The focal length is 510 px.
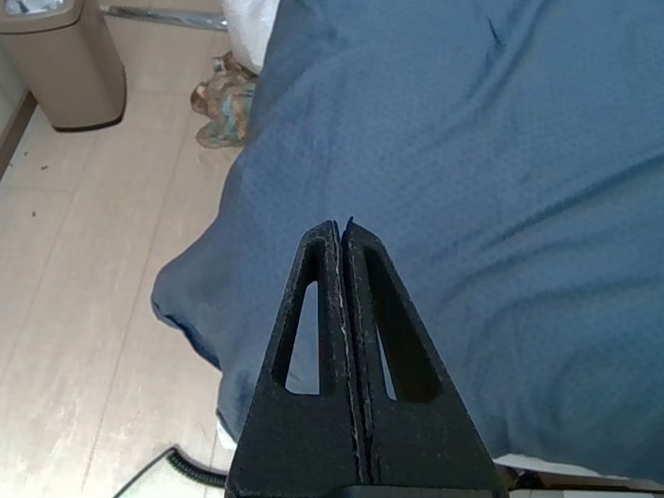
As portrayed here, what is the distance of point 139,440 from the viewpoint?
1.00m

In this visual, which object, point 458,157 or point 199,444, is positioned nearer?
point 458,157

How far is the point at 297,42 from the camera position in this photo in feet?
1.55

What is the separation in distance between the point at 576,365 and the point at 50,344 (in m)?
1.05

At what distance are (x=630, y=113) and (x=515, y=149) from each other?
0.351 ft

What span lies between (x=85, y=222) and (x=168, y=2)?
73.8 cm

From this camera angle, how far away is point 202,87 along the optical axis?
1304mm

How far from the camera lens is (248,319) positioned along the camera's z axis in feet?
1.36

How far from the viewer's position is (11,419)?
3.278ft

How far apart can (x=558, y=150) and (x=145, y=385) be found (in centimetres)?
92.5

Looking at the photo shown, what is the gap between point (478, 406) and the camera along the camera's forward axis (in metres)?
0.42

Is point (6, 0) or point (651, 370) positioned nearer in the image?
point (651, 370)

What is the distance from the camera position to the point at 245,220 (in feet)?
1.30

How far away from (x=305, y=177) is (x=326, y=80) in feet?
0.33

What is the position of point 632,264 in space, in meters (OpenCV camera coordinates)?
(0.209, 0.011, 0.372)

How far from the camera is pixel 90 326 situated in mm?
1093

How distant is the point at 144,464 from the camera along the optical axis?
0.98 meters

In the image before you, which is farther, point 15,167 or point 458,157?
point 15,167

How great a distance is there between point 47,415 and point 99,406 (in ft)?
0.35

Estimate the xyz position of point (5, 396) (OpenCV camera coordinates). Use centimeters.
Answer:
(-68.7, 31.2, 101.9)

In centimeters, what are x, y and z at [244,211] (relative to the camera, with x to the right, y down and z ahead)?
(-6.9, -2.9, 39.5)
